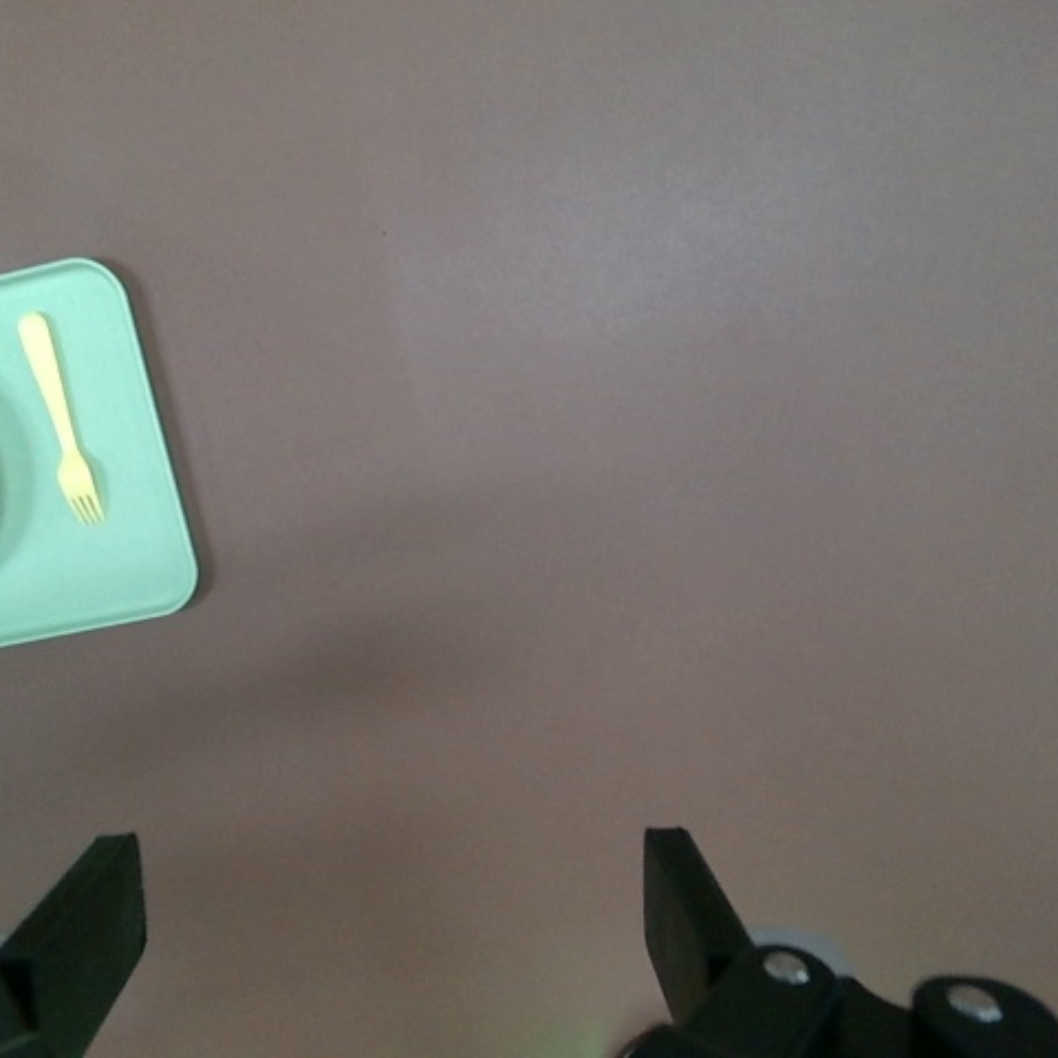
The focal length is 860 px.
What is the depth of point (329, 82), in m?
0.576
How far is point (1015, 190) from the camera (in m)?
0.561
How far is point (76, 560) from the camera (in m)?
0.647
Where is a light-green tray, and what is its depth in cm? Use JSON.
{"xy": [51, 574], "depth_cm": 65.0}
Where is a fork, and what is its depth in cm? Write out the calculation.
Location: (76, 474)
Opposite edges: (27, 314), (88, 523)
Apparent size = √((88 - 27)² + (523 - 314)²) = 218 px
Physical size ≈ 15.7 cm
Distance = focal length · physical size / apparent size = 860 · 15.7 / 218 = 61.9 cm
